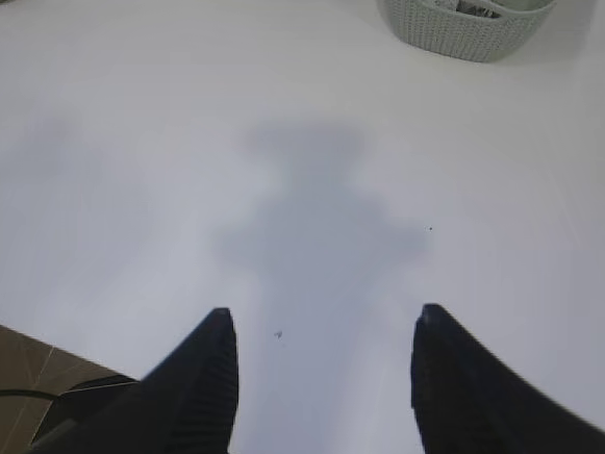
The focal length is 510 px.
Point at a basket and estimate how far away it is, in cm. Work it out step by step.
Pixel: (429, 19)
Endpoints: (389, 22), (540, 22)
Size in pixels = 540 - 389 = 151 px
Actual size ~ 12.9 cm
Distance from the camera = focal length * actual size / size in pixels = 510 * 12.9 / 151 = 43.6 cm
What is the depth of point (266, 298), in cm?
43.1
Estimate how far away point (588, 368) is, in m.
0.404
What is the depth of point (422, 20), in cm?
43.6
